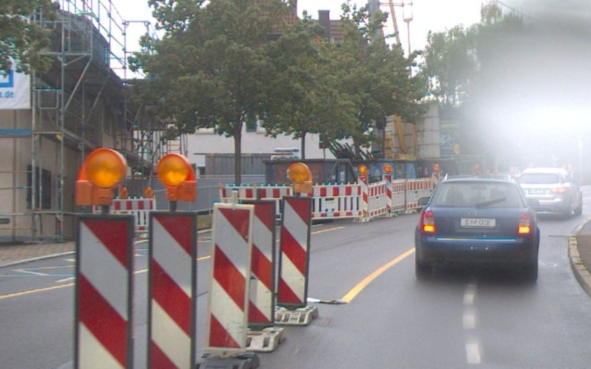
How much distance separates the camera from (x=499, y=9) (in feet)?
251

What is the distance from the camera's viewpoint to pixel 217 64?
33.2m

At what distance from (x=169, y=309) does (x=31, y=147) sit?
2794cm

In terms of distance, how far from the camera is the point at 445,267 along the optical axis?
570 inches

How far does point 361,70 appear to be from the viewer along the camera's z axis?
3977 cm

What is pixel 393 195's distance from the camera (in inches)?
1353

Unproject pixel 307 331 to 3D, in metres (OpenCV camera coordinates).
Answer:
(0.12, 1.39, 11.09)

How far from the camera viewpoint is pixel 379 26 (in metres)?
45.6

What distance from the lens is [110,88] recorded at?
3665cm

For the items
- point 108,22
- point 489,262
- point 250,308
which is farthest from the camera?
point 108,22

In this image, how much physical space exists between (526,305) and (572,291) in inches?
73.2

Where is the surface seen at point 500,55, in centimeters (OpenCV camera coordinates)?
(1383, -832, 7414)

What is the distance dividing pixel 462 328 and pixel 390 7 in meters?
39.9

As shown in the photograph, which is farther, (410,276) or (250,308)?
(410,276)

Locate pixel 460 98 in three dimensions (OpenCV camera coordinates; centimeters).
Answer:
(1123, -562, 7489)

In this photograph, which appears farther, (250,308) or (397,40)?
(397,40)

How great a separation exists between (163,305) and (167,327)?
6.6 inches

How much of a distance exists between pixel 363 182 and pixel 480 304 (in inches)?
767

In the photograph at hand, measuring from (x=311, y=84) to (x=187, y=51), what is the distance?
392 centimetres

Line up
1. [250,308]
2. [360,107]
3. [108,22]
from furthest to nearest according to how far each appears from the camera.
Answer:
[360,107], [108,22], [250,308]

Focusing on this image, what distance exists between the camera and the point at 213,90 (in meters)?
31.6

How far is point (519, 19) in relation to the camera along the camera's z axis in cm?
7511

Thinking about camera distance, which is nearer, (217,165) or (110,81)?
(110,81)
